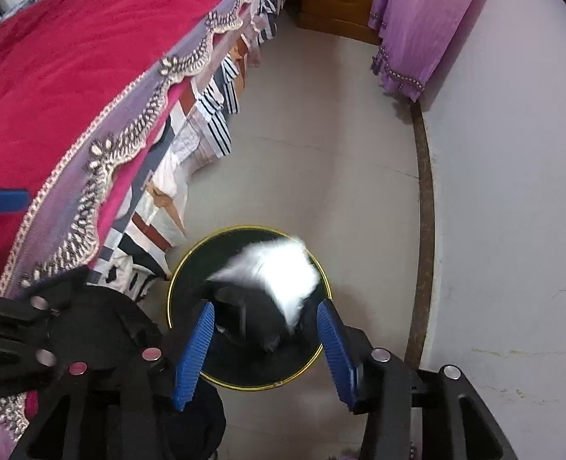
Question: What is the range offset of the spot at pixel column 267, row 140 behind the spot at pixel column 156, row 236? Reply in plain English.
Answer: Something like 11.7 inches.

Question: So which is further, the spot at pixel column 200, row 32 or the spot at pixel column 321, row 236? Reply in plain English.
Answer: That's the spot at pixel column 321, row 236.

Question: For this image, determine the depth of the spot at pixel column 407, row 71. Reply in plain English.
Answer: It's 24.3 inches away.

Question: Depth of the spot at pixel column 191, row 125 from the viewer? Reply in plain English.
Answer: Maybe 18.0 inches.

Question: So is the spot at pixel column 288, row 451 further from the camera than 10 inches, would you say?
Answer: Yes.

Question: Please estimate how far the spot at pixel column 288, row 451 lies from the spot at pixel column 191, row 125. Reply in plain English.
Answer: 31.1 inches or so.

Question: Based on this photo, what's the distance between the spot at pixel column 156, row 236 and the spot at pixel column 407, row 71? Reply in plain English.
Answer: Roughly 32.7 inches.

